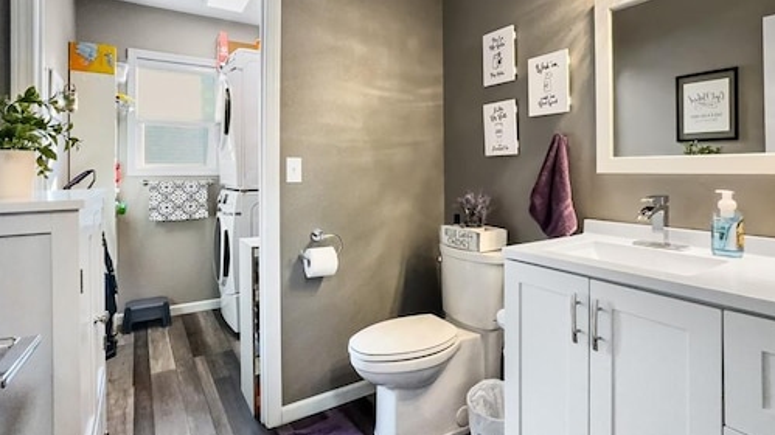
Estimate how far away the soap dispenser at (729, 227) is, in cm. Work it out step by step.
Endpoints: (727, 189), (727, 256)
True size ≈ 20.2 cm
Size in pixels = 256 - 189 = 67 px
Focal length ≈ 410 px
Distance = focal length * true size / size in pixels = 410 * 20.2 / 67 = 123.6 cm
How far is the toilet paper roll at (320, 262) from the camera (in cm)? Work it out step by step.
Endpoints: (302, 262), (339, 262)
True size ≈ 17.9 cm
Size in pixels = 339 - 302 = 37 px
Distance = focal length * true size / size in pixels = 410 * 17.9 / 37 = 198.4 cm
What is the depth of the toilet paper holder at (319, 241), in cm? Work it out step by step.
Endpoints: (304, 247), (343, 247)
True size ≈ 20.0 cm
Size in pixels = 343 - 304 = 39 px
Distance = focal length * true size / size in pixels = 410 * 20.0 / 39 = 210.3 cm
